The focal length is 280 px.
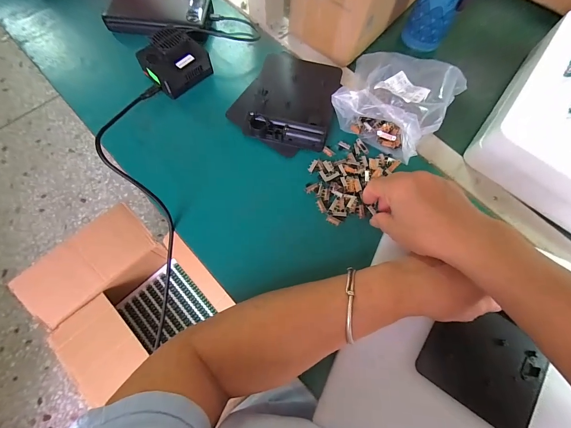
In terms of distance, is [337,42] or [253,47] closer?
[337,42]

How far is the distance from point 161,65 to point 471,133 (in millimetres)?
445

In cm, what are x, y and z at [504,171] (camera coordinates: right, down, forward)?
(26.8, -5.3, 34.6)

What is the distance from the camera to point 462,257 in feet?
0.751

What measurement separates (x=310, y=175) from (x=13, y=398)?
1221mm

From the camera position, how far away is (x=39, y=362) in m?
0.922

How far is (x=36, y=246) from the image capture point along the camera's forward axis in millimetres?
1105

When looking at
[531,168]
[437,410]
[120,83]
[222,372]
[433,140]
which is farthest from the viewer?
[120,83]

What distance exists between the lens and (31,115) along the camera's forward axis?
136.5 centimetres

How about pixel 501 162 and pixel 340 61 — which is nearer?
pixel 501 162

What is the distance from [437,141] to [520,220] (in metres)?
0.141

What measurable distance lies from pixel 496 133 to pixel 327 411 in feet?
1.162

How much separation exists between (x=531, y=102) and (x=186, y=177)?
0.466 metres

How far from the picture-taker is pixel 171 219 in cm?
33.0

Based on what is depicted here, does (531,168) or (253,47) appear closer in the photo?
(531,168)

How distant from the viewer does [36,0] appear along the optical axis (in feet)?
1.590

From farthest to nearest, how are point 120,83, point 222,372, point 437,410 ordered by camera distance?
point 120,83 > point 437,410 > point 222,372

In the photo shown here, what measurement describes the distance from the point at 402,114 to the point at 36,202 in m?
1.464

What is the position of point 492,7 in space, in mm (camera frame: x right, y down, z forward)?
(370, -369, 505)

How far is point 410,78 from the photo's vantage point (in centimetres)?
38.1

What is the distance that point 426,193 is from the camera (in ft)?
0.835

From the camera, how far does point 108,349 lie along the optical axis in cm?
67.2

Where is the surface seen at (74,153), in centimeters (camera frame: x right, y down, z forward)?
(-92.4, -26.3, 123.6)
